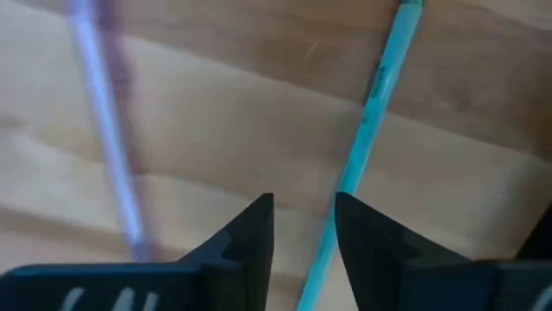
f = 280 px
(1) I need to line up with the thin teal-green pencil at [371, 113]. How far sideways? Report lengths in inches.
Solution: right: 1.0
(2) tool tip to the thin pinkish-lilac pencil at [108, 130], distance please
Report lengths in inches.
Solution: 3.4
(3) Looking at the wrist feed, should the fingers be moved up or down to point at the thin teal-green pencil at [371, 113]?
Solution: up
